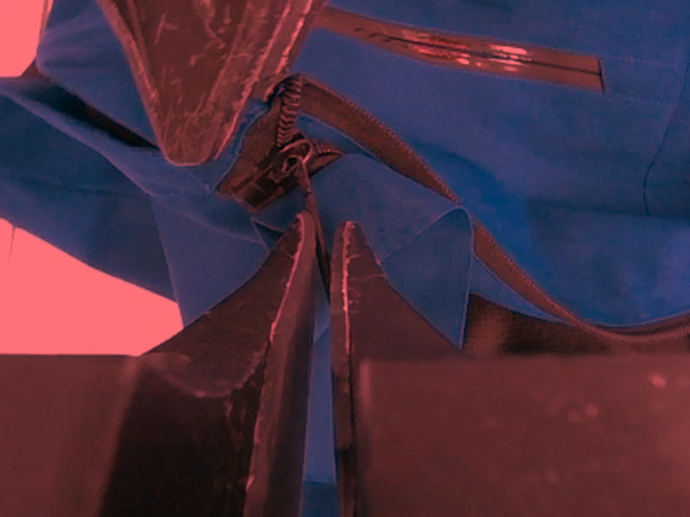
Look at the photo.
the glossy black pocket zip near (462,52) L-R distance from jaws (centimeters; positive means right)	+5.6
